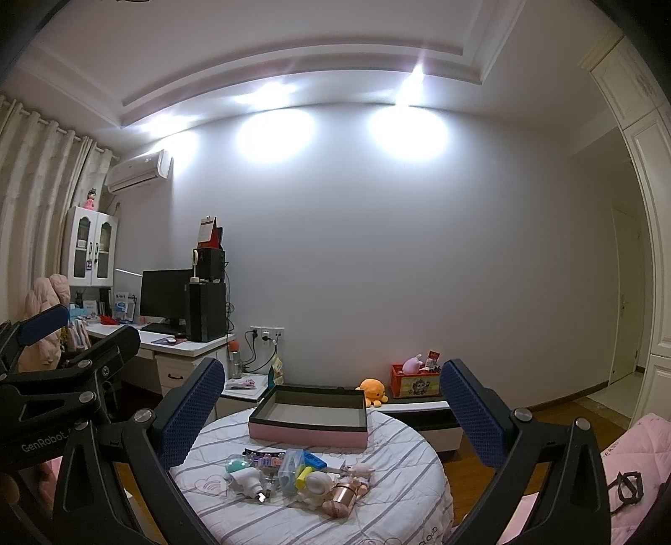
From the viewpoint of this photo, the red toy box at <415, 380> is 56.0 in away.
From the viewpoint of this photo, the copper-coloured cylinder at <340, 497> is 11.9 in away.
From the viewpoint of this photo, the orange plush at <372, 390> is 53.6 in away.
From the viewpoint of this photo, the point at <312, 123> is 68.1 in away.
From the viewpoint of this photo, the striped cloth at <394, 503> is 12.1 in away.
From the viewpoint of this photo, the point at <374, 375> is 65.0 in away.
